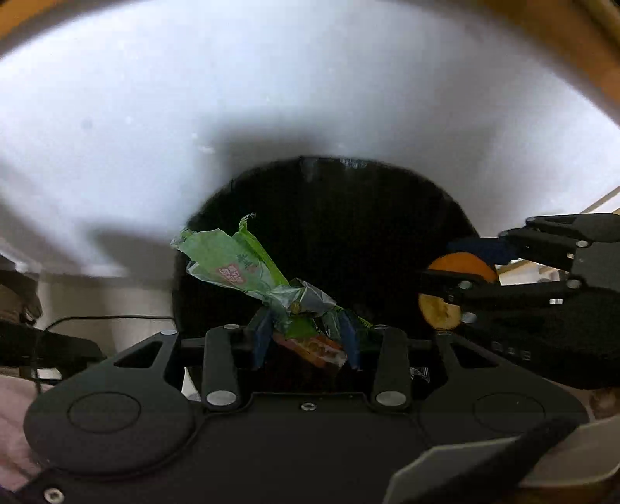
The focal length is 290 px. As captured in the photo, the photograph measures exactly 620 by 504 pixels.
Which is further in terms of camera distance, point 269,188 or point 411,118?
point 269,188

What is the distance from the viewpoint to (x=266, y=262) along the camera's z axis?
172 millimetres

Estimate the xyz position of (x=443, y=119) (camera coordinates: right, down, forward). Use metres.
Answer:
(0.108, -0.100, 0.199)

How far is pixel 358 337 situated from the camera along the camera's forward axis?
99 millimetres

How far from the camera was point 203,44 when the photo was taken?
134 millimetres

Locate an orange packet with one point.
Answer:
(314,351)

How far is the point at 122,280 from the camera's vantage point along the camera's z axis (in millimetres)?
514

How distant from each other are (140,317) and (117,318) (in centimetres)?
6.1

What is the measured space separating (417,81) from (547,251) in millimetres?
139

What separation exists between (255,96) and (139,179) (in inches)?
6.09

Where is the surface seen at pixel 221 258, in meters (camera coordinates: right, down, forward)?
(-0.052, 0.008, 0.169)

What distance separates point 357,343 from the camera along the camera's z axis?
9.6 cm

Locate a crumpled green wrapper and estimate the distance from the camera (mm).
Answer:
(232, 264), 168 mm

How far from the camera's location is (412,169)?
0.264 meters

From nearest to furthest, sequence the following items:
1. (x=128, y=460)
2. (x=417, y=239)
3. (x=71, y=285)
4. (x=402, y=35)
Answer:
(x=128, y=460) → (x=402, y=35) → (x=417, y=239) → (x=71, y=285)

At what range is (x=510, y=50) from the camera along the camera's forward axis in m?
0.126

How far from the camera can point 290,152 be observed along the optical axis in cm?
23.7

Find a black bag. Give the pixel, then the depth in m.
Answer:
[348, 232], 0.305 m

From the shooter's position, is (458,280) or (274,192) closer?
(458,280)

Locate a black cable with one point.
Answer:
(111, 316)

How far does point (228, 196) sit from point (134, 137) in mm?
99
